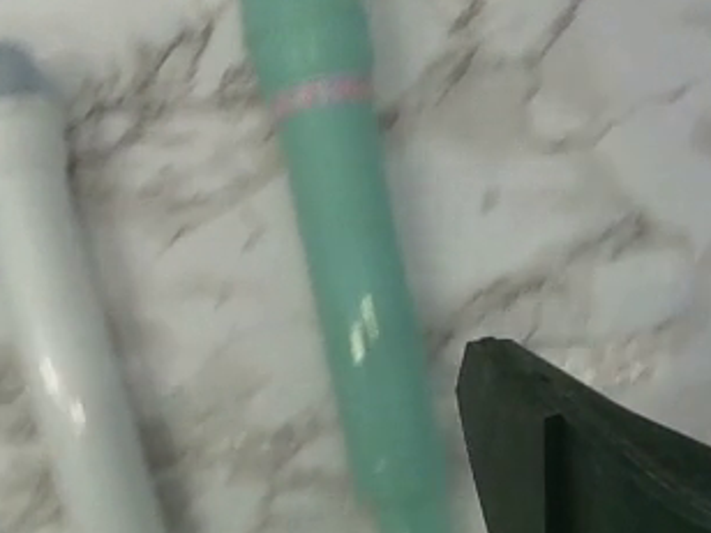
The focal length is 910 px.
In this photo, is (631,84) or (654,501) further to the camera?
(631,84)

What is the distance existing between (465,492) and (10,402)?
0.572 ft

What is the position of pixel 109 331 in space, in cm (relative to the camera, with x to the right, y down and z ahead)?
(-9.4, 2.5, 34.1)

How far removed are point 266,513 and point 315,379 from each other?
51 millimetres

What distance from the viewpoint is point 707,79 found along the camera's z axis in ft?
1.08

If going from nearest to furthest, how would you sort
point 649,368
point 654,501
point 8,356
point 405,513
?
point 654,501 < point 405,513 < point 649,368 < point 8,356

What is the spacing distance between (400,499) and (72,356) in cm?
13.0

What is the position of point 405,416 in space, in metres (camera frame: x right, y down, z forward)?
(0.015, 0.048, 0.299)

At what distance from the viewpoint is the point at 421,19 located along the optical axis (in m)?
0.34

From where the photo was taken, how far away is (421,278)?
1.085ft

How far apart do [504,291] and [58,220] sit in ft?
0.54

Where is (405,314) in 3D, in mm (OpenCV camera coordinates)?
(16, 16, 306)

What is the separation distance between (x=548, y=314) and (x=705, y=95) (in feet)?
0.31

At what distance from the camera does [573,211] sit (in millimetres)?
328

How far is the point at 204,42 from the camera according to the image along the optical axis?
0.35 m

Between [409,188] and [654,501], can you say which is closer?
[654,501]

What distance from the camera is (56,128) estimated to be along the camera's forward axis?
12.98 inches

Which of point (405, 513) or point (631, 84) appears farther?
point (631, 84)

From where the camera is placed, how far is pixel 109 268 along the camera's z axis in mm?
344

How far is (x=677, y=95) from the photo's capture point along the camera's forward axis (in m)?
0.33

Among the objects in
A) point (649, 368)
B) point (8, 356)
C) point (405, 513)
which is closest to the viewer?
point (405, 513)

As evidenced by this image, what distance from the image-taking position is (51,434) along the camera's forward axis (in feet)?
1.08

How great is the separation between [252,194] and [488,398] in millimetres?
218
